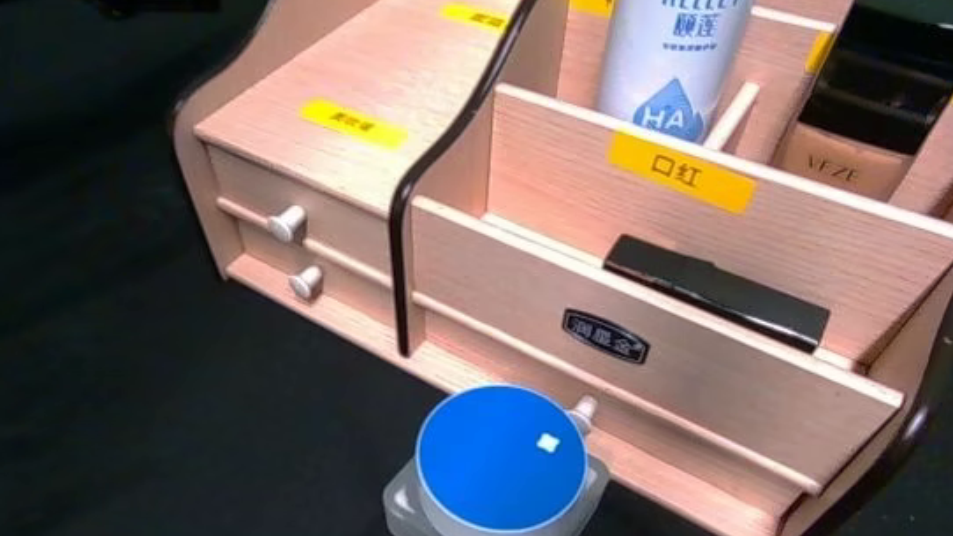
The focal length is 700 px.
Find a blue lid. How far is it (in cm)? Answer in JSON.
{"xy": [500, 452], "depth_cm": 21.8}
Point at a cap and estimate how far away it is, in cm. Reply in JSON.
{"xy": [897, 60], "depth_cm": 20.4}
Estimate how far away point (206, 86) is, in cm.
28.6
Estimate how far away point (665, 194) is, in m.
0.24
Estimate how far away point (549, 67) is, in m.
0.29
